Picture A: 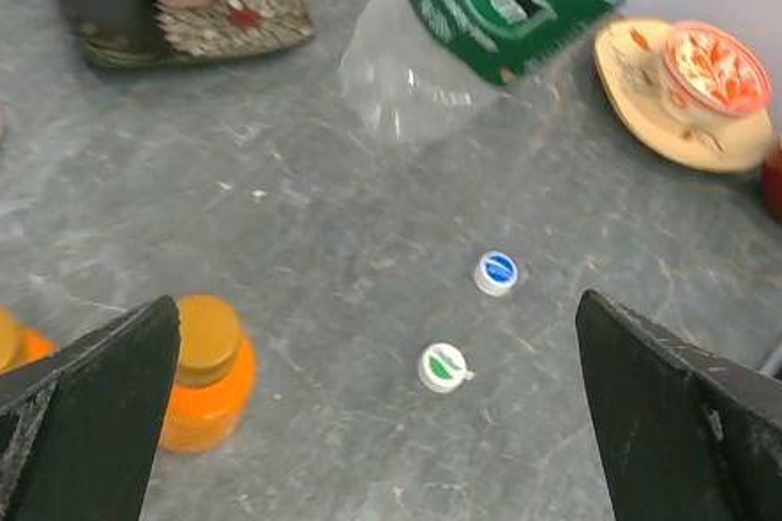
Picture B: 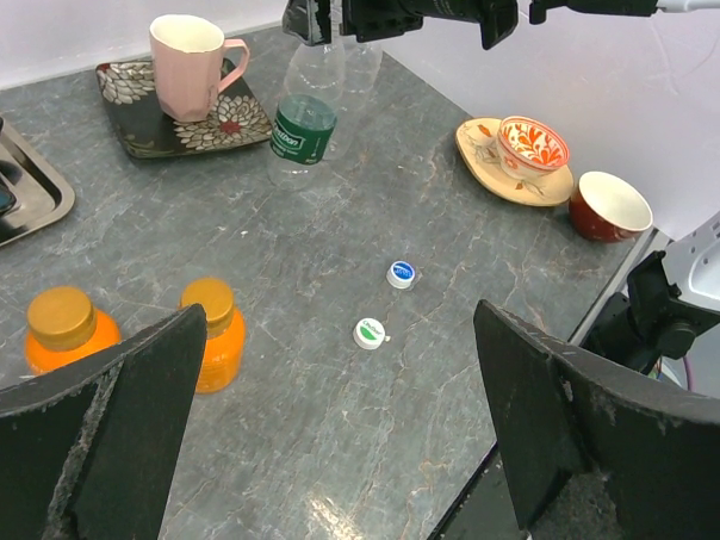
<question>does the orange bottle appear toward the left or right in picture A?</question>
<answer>Left</answer>
